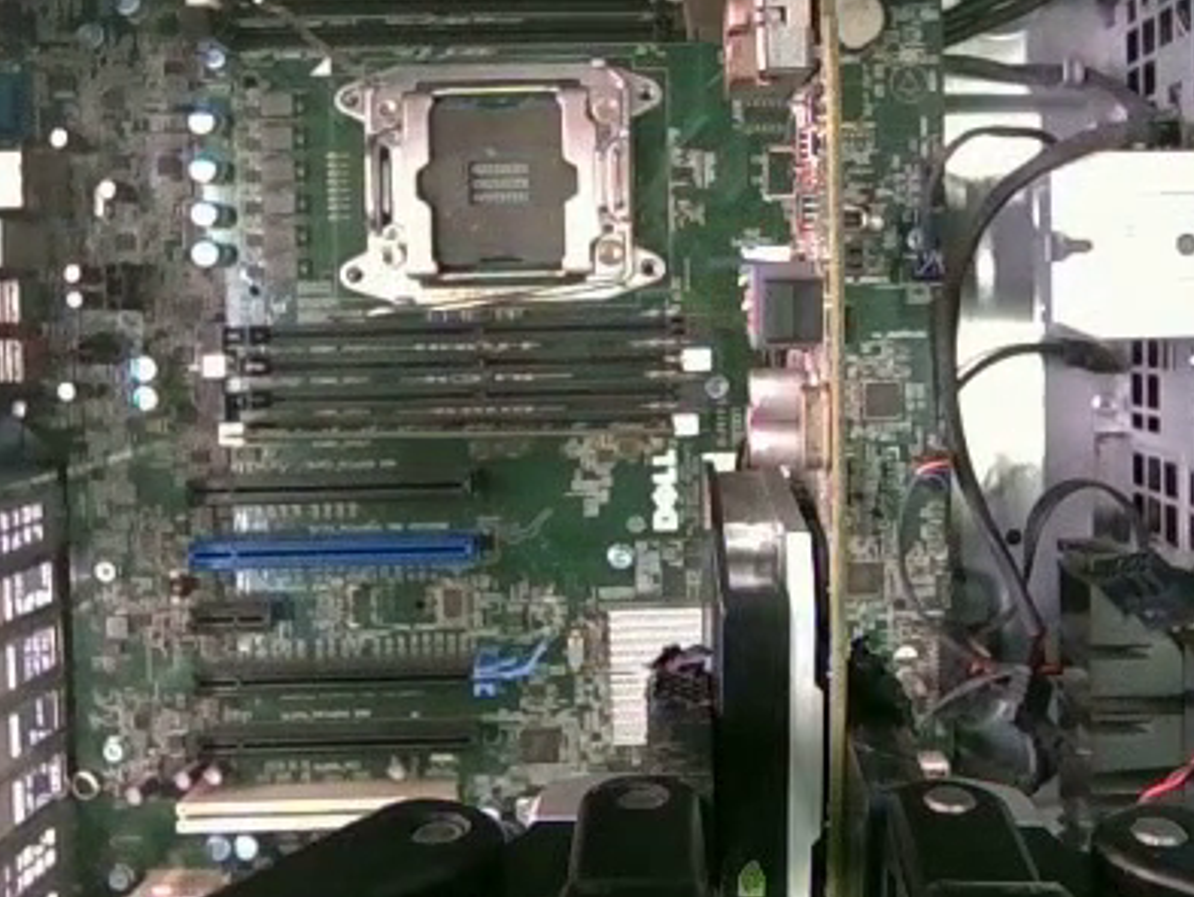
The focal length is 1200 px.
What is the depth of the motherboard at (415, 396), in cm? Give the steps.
True size ≈ 28.6 cm
Opposite edges: (33, 408), (929, 380)
Size in pixels = √((929 - 33)² + (408 - 380)²) = 896 px
Distance = focal length × true size / size in pixels = 1200 × 28.6 / 896 = 38.3 cm
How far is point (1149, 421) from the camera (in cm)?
38.2
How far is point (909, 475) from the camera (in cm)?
38.9
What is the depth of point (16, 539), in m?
0.353
